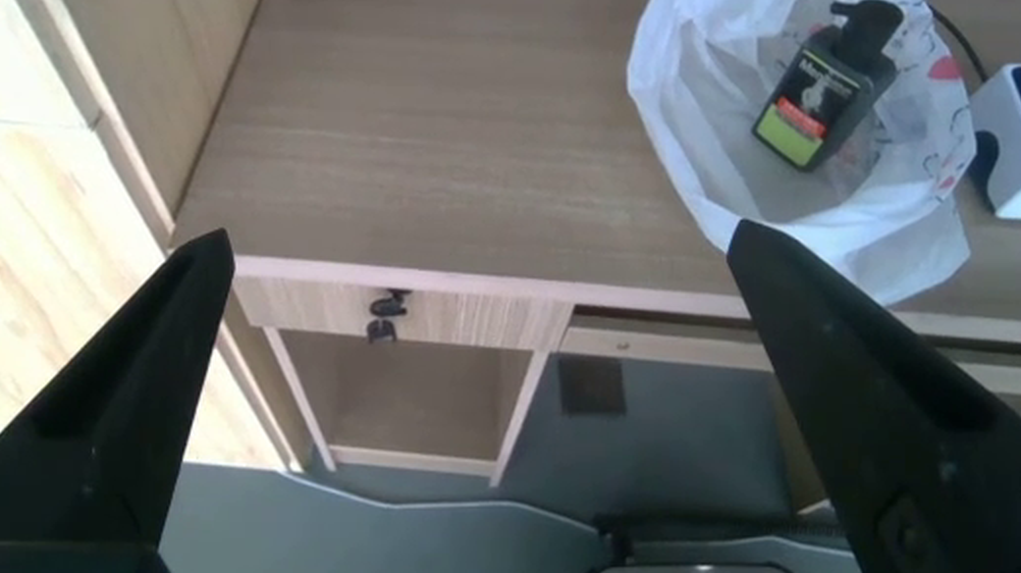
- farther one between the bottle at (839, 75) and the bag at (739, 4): The bag
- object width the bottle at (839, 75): 61 mm
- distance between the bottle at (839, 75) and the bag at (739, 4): 145 mm
